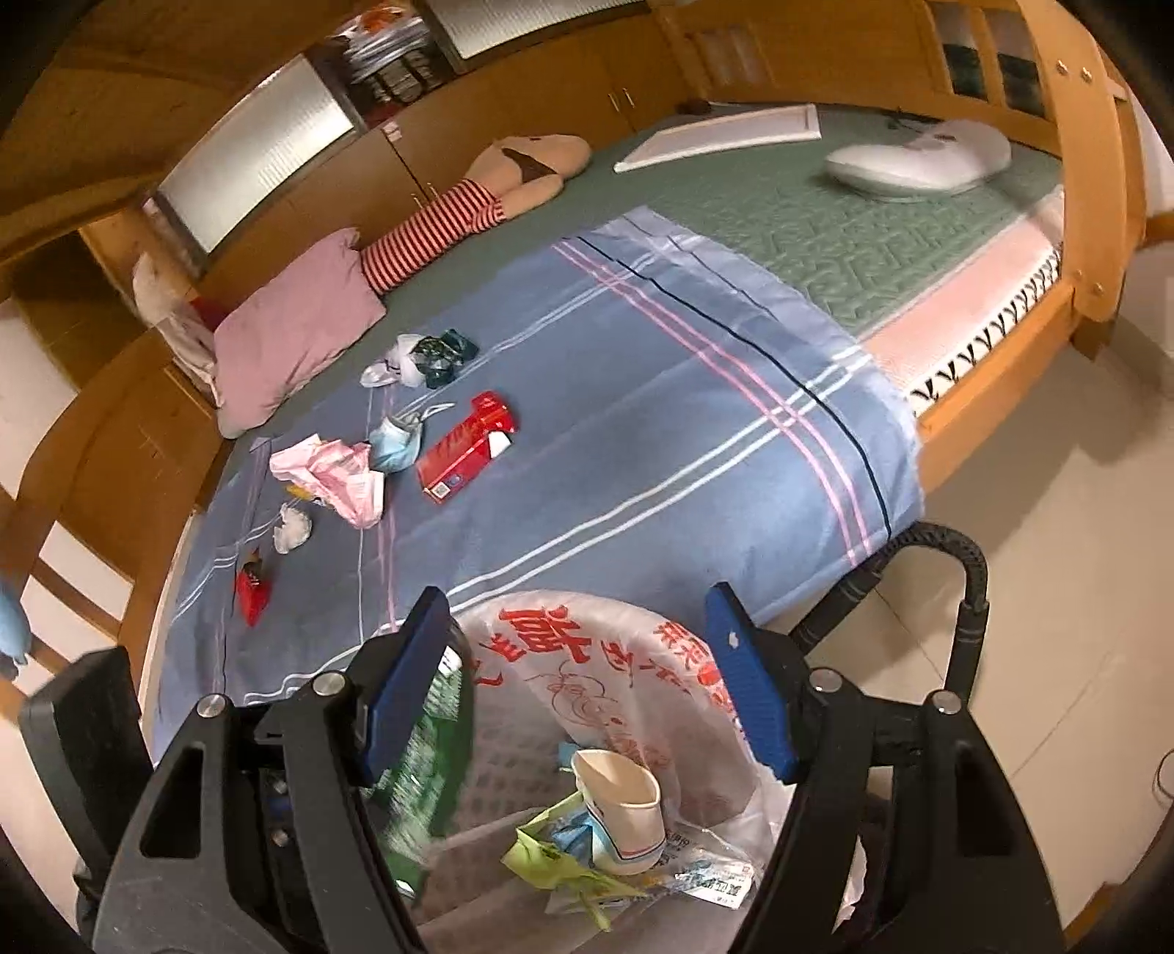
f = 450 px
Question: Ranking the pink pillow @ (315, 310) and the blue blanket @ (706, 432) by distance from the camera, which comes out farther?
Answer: the pink pillow

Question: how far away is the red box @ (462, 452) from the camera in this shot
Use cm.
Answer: approximately 37.6 centimetres

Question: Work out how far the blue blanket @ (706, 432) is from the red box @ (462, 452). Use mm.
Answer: approximately 202 millimetres

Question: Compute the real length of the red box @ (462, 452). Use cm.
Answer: approximately 10.2 centimetres

